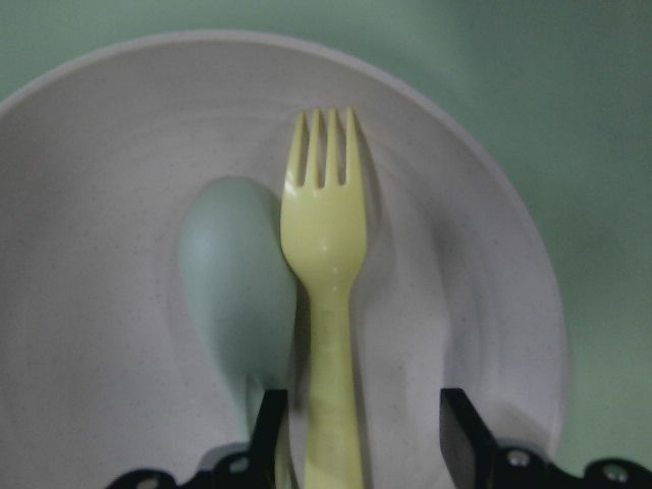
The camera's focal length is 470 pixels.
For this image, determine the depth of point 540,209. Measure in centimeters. 16.1 cm
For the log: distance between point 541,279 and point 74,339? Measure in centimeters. 15.1 cm
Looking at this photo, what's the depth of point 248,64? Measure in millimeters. 132 mm
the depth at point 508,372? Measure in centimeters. 15.6 cm
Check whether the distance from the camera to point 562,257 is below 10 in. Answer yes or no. yes
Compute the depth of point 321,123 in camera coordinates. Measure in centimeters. 14.5 cm
